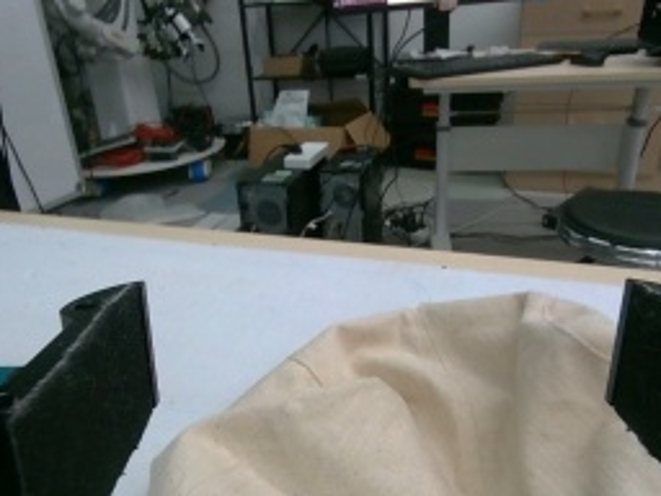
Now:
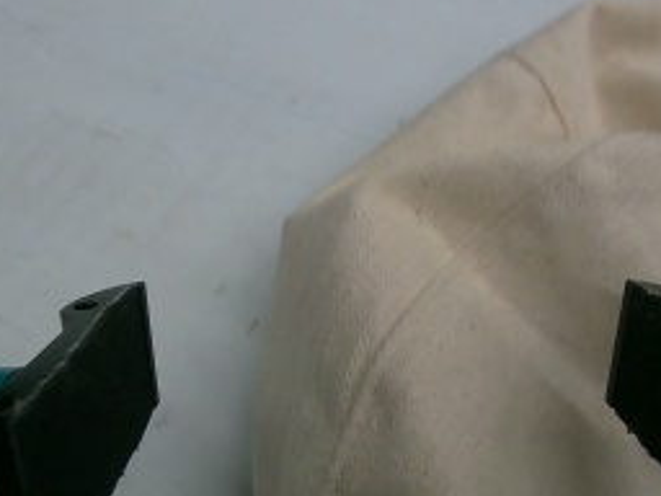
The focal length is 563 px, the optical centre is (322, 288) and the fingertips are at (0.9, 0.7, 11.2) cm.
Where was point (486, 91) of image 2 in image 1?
[276, 379]
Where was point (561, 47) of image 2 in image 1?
[320, 350]
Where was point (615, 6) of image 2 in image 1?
[349, 325]
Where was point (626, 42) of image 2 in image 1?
[363, 343]
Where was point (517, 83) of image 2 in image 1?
[294, 372]
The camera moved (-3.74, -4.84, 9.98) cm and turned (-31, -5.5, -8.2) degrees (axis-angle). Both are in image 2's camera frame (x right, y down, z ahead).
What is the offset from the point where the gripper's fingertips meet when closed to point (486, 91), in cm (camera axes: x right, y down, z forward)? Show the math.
In image 1: (276, 379)
Lens distortion: small
With the camera's turn undone = (276, 379) rotated by (31, 5.5, 8.2) degrees = (340, 60)
Shift in x = 340 - 486 = -146 px
Pixels from centre = 340 - 322 = 18 px
Depth = (focal length * move right - pixels from centre * move ahead) / shift = (563 * (-3.74) - 18 * 9.98) / (-146) = (-2105.62 - 179.64) / (-146) = -2285.26 / (-146) = 15.7 cm
Right of the camera = (x - centre x) * depth / focal length = (486 - 322) * 15.7 / 563 = 4.6 cm
Down from the camera = (y - centre y) * depth / focal length = (91 - 288) * 15.7 / 563 = -5.5 cm
Offset = (right, down, depth) - fingertips = (4.6, -5.5, 15.7) - (0.9, 0.7, 11.2) = (3.7, -6.2, 4.5) cm
If I closed now, would that point be between the fingertips? no
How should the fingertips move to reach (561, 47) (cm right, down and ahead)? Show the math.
In image 1: (320, 350)
Lens distortion: small
With the camera's turn undone = (320, 350) rotated by (31, 5.5, 8.2) degrees = (392, 33)
Shift in x = 392 - 561 = -169 px
Pixels from centre = 392 - 322 = 70 px
Depth = (focal length * move right - pixels from centre * move ahead) / shift = (563 * (-3.74) - 70 * 9.98) / (-169) = (-2105.62 - 698.6) / (-169) = -2804.22 / (-169) = 16.6 cm
Right of the camera = (x - centre x) * depth / focal length = (561 - 322) * 16.6 / 563 = 7.0 cm
Down from the camera = (y - centre y) * depth / focal length = (47 - 288) * 16.6 / 563 = -7.1 cm
Offset = (right, down, depth) - fingertips = (7.0, -7.1, 16.6) - (0.9, 0.7, 11.2) = (6.1, -7.8, 5.4) cm
If I closed now, would that point be between the fingertips? no
